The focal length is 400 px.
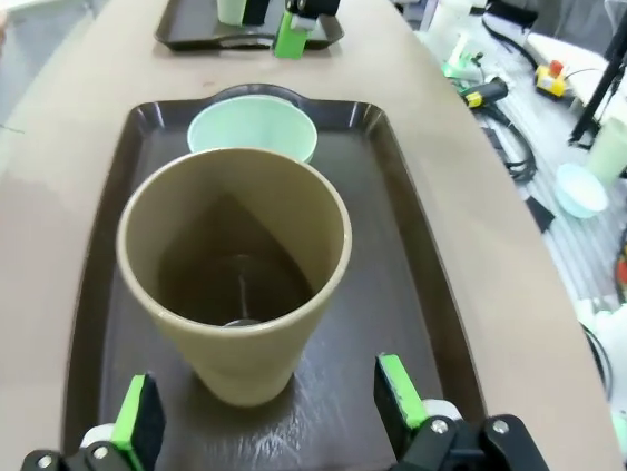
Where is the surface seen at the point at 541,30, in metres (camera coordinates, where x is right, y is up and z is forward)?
(2.281, 2.025, 3.196)

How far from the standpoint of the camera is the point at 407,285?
0.33 metres

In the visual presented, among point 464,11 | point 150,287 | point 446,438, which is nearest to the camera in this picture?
point 446,438

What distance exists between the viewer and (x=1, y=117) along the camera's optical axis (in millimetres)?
1645

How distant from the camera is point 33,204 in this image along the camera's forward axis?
339 millimetres

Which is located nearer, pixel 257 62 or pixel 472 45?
pixel 257 62

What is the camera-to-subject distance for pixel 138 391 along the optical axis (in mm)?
123

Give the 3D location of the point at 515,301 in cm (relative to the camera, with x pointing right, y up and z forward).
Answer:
(18.9, -6.1, 34.2)

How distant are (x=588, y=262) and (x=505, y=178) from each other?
29.4cm

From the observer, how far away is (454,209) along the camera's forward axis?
0.40 metres

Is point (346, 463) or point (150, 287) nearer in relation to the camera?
point (150, 287)

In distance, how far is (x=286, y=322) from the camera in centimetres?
12.8

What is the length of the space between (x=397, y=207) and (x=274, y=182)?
0.22 meters

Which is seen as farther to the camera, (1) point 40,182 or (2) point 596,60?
(2) point 596,60

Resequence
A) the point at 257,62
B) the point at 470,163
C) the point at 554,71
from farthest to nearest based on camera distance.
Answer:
the point at 554,71
the point at 257,62
the point at 470,163

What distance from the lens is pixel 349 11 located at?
27.11 inches

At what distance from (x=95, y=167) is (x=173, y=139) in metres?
0.09

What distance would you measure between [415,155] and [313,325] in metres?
0.34

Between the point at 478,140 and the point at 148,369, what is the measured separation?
17.84 inches

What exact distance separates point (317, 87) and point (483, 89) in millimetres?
456

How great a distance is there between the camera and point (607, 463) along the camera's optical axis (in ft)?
0.81

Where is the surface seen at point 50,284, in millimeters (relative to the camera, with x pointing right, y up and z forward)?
(-225, -42, 293)

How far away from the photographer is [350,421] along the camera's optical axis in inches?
10.23
